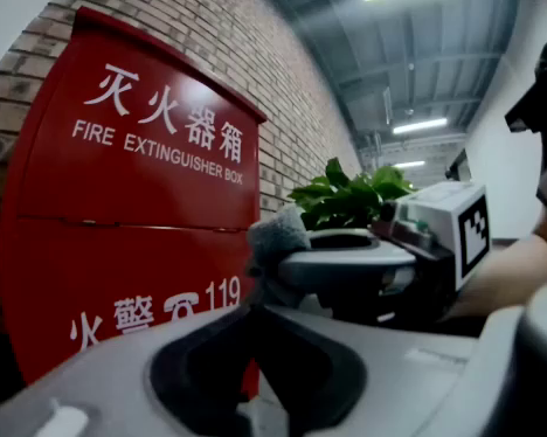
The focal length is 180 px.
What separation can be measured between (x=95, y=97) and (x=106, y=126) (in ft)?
0.12

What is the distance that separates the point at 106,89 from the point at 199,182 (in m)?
0.15

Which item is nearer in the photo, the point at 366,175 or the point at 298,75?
the point at 366,175

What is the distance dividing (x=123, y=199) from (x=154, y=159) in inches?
2.22

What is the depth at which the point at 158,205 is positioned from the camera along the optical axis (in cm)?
16.3

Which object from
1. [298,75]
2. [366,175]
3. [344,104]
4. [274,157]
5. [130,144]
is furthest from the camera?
[344,104]

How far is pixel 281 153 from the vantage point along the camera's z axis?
81.4 centimetres

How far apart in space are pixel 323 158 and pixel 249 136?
1.26 meters

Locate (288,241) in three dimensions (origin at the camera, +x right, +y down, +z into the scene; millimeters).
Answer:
(10, 16, 123)

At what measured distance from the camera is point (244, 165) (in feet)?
0.95

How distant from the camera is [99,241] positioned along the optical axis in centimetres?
11.1

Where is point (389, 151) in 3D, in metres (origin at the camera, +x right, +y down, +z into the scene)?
(2.809, -1.575, 3.811)

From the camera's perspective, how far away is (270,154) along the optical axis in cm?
73.3

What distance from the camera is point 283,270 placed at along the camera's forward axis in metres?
0.12

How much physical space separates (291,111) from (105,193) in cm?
107.9

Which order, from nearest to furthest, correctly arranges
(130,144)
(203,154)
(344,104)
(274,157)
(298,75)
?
(130,144) → (203,154) → (274,157) → (298,75) → (344,104)

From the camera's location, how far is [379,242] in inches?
5.60

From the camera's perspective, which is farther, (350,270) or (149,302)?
(149,302)

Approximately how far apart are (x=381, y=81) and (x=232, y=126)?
10.711 ft

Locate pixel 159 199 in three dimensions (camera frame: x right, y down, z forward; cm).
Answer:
(-12.2, -2.1, 16.4)

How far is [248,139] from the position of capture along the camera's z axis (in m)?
0.30

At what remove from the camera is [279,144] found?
31.95 inches

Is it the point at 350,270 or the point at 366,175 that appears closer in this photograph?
the point at 350,270
